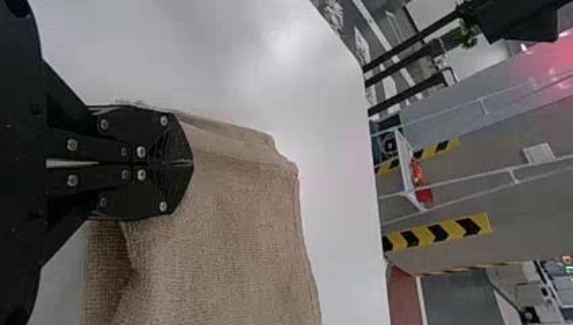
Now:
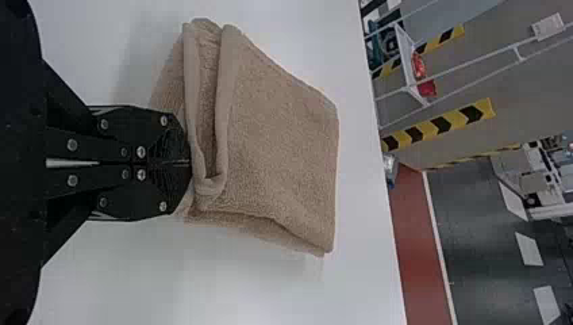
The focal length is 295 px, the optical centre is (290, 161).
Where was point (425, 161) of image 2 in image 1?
[419, 267]
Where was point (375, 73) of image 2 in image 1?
[375, 169]
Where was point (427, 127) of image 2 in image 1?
[424, 234]
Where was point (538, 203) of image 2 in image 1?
[536, 319]
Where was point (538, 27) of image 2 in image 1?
[529, 153]
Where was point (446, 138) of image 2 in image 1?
[442, 247]
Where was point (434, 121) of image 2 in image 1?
[431, 228]
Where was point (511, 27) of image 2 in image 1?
[504, 148]
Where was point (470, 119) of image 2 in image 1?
[468, 232]
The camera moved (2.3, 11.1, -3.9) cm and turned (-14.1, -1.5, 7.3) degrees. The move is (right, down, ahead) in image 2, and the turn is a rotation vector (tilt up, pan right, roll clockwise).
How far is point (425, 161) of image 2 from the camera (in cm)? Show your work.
Same point in image 1: (419, 267)
Lens distortion: small
With the camera's turn undone = (419, 267) rotated by (14.1, 1.5, -7.3) degrees = (429, 174)
Shift in y = 174 - 161 = 13 px
Pixels from centre = 174 - 161 = 13 px
Depth = (focal length · move down - pixels from centre · move ahead) / shift = (295 · 11.1 - 13 · (-3.9)) / 13 = (3274.5 - (-50.7)) / 13 = 3325.2 / 13 = 255.8 cm
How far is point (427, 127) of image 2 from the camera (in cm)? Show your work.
Same point in image 1: (424, 234)
Lens distortion: small
With the camera's turn undone = (424, 234) rotated by (14.1, 1.5, -7.3) degrees = (434, 143)
Shift in y = 143 - 127 = 16 px
Pixels from centre = 143 - 161 = -18 px
Depth = (focal length · move down - pixels from centre · move ahead) / shift = (295 · 11.1 - (-18) · (-3.9)) / 16 = (3274.5 - 70.2) / 16 = 3204.3 / 16 = 200.3 cm
